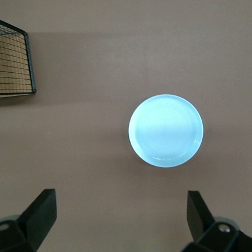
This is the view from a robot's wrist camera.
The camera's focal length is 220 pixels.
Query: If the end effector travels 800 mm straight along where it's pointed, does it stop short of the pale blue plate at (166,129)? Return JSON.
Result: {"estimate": false}
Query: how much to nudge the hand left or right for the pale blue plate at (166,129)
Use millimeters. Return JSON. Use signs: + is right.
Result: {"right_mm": 84}
